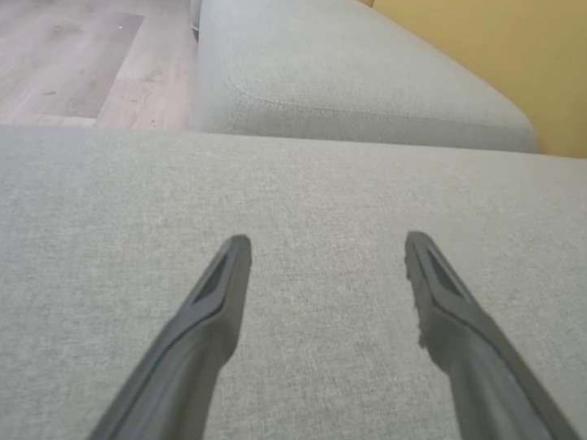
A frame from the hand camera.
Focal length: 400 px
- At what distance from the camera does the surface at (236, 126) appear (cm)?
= 54.9
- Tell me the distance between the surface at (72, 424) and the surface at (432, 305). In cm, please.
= 13.1
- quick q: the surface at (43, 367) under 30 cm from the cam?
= yes
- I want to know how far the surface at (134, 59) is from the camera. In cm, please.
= 152.5
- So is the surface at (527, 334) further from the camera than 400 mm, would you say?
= no
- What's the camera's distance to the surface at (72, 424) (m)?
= 0.141
